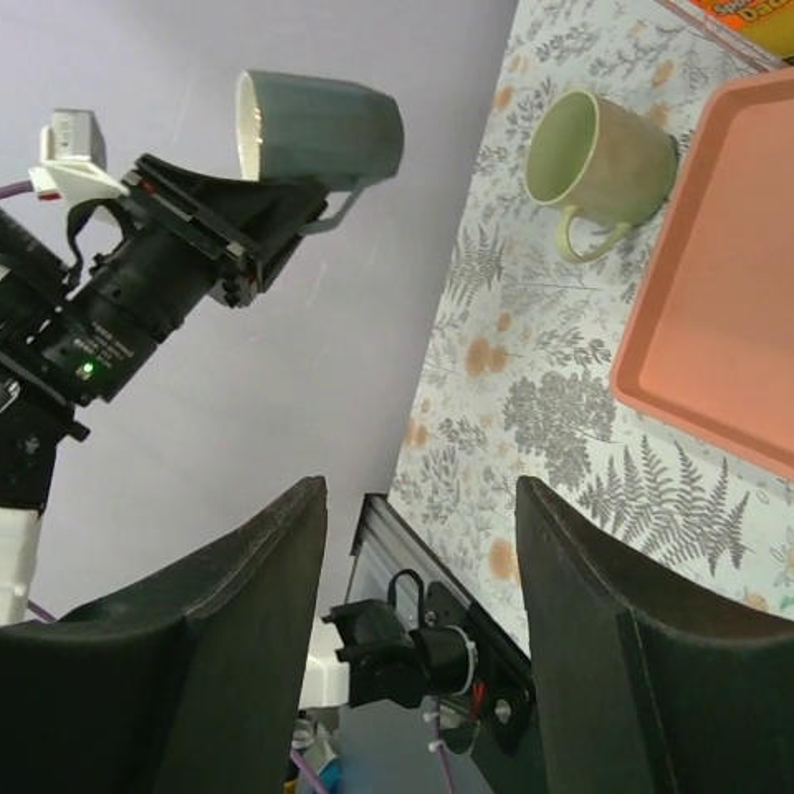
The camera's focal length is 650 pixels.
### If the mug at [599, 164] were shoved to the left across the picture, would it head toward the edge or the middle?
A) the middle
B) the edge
A

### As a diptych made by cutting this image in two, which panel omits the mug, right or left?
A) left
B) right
A

